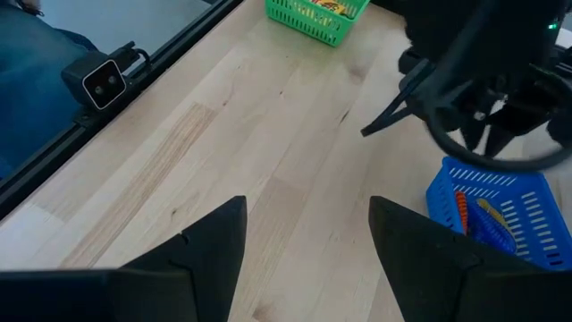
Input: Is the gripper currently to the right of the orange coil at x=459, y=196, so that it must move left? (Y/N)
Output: N
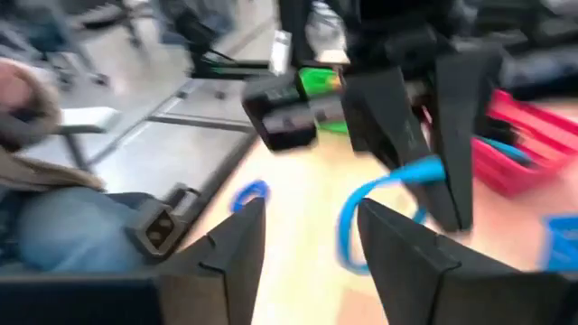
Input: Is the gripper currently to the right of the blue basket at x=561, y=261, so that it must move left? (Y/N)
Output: N
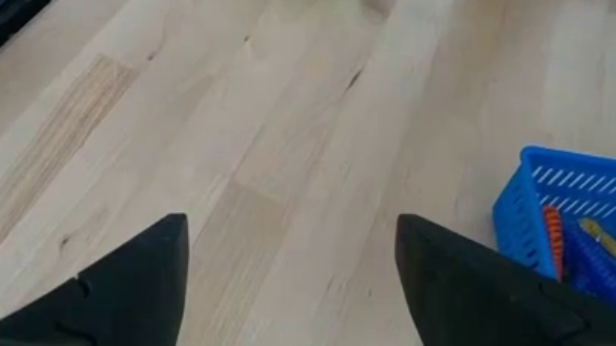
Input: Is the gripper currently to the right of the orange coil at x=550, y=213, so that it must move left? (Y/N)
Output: N
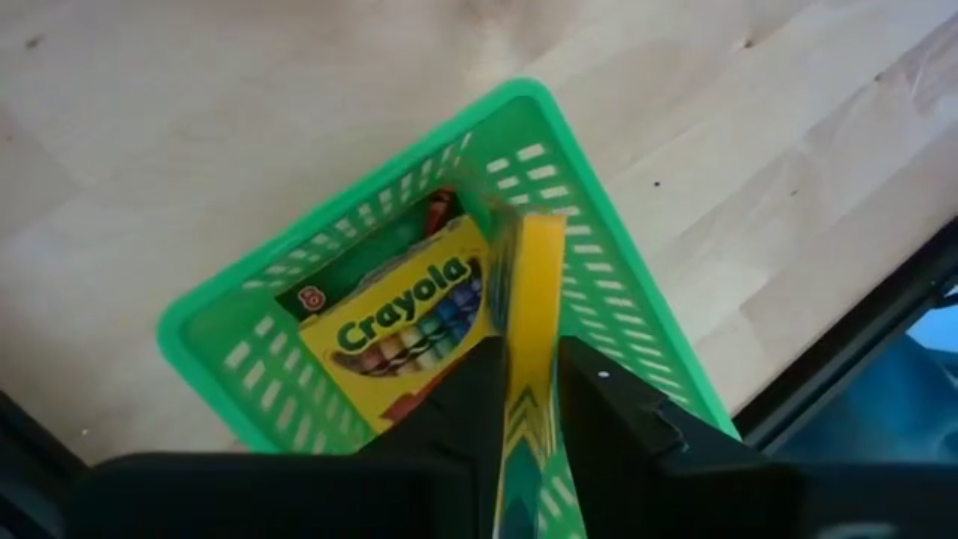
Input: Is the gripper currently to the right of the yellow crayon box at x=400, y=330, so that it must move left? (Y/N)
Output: Y
